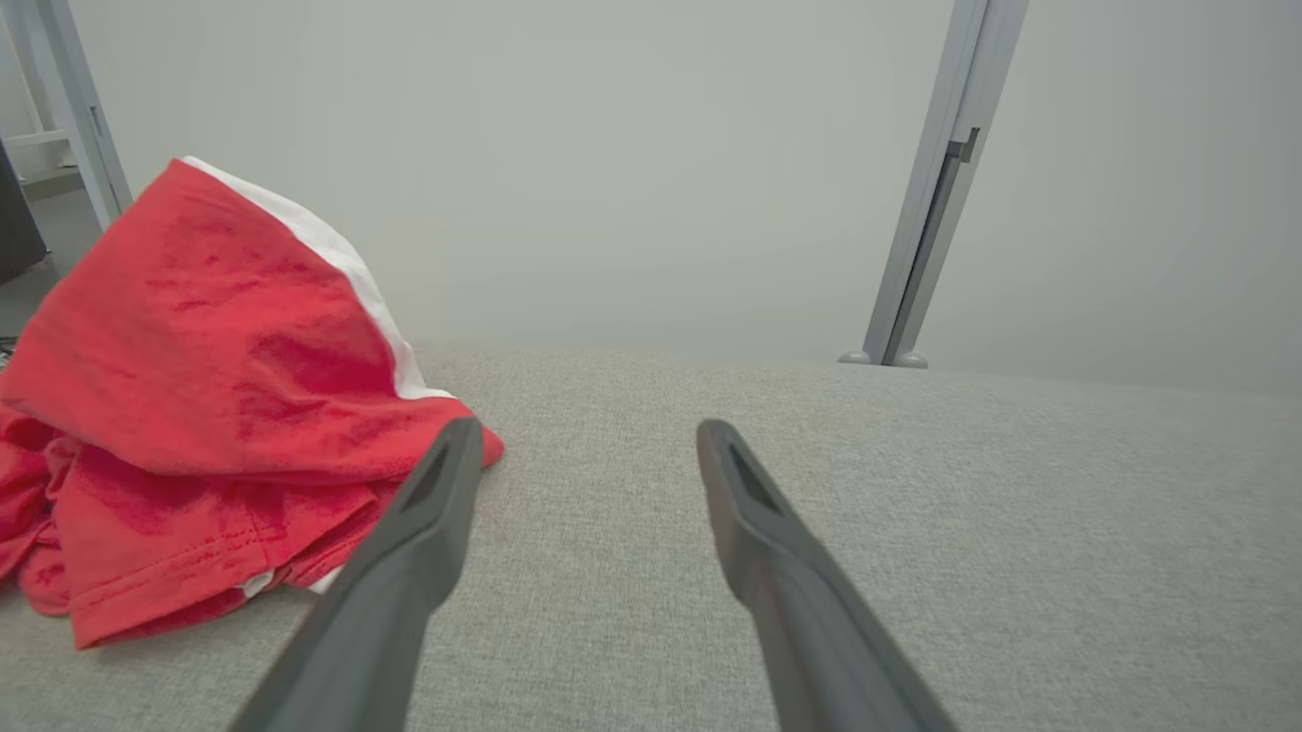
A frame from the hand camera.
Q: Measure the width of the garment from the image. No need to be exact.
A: 0.19 metres.
